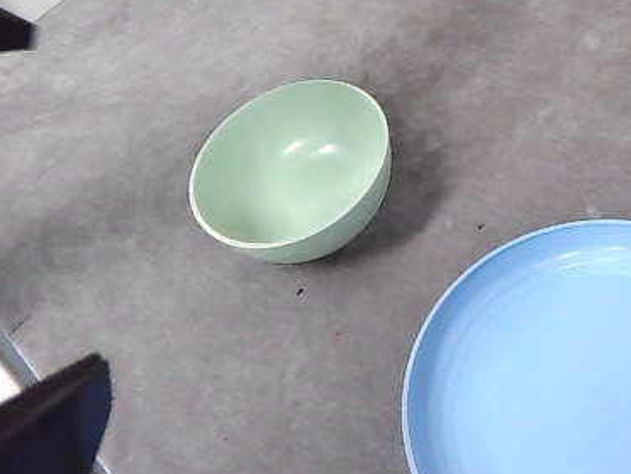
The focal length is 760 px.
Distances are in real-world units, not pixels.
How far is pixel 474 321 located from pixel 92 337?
0.866 ft

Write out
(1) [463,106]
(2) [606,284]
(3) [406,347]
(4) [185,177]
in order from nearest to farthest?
(2) [606,284]
(3) [406,347]
(1) [463,106]
(4) [185,177]

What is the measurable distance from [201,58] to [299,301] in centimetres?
28.3

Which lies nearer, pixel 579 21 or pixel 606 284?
pixel 606 284

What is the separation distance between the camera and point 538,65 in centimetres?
52.9

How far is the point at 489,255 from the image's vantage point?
42.6cm

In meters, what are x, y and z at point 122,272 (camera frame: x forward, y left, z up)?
(0.562, 0.135, -0.025)

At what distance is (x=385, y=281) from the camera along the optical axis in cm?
47.6

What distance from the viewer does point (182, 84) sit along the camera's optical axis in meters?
0.662

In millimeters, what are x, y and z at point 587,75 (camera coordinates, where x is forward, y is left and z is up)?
(508, -187, 111)

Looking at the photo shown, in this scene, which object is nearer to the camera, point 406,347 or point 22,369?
point 406,347

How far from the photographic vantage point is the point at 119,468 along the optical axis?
47.2 centimetres

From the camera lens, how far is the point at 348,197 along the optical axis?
1.707ft

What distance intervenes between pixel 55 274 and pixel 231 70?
21.5cm

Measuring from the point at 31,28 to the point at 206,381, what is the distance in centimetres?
24.9

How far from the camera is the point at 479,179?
492 mm

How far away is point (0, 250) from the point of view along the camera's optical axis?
2.038ft

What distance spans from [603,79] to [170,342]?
1.105ft

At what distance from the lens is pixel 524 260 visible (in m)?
0.426

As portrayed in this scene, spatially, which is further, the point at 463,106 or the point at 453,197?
the point at 463,106

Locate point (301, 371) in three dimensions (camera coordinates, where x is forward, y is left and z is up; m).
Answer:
(0.462, 0.008, -0.079)

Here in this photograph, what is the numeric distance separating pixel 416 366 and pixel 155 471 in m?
0.168

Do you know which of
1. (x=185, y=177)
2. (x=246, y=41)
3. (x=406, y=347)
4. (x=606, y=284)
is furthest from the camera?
(x=246, y=41)
